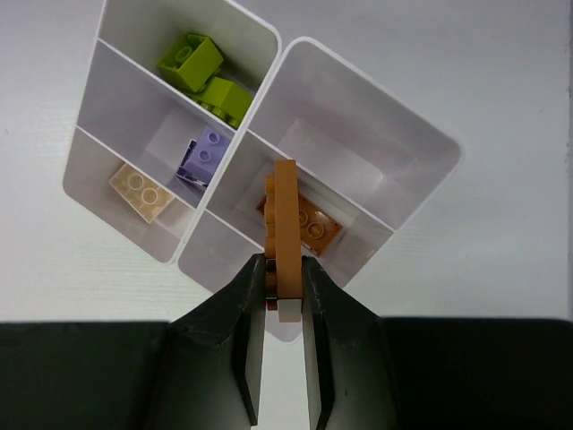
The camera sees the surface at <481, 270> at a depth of 0.28 meters.
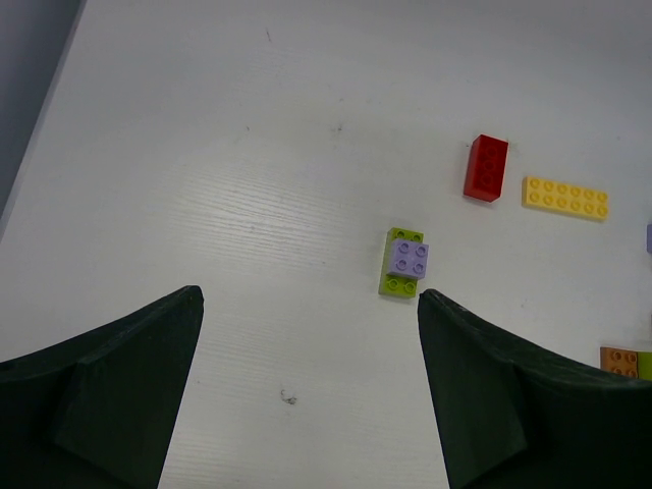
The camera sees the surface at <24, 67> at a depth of 0.39 meters.
